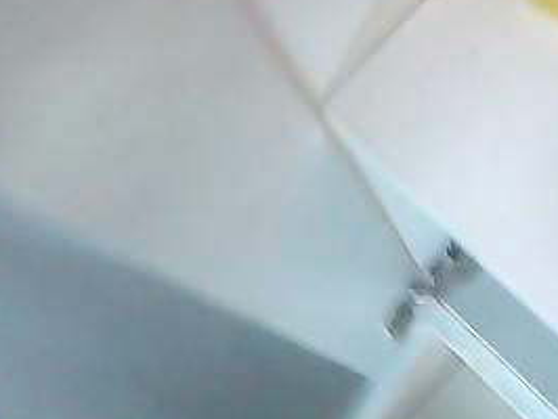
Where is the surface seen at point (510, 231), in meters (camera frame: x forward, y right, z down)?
(0.311, 0.075, 0.007)

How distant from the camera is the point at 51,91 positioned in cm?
22.2

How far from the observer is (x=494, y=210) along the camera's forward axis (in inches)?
12.40

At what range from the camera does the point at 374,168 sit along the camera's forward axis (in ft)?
1.098

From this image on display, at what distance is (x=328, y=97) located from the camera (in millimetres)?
337

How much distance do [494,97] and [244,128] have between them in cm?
8.8

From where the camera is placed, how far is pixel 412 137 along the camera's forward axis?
1.081ft

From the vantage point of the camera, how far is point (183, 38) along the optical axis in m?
0.243

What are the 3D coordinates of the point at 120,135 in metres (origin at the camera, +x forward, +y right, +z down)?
(0.252, -0.042, -0.019)

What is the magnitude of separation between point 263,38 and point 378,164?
2.95 inches

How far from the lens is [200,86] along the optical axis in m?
0.263

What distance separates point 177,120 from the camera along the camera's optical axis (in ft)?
0.874

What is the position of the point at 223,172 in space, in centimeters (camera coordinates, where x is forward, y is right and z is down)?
(30.6, -1.8, -1.2)

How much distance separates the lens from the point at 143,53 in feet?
0.773
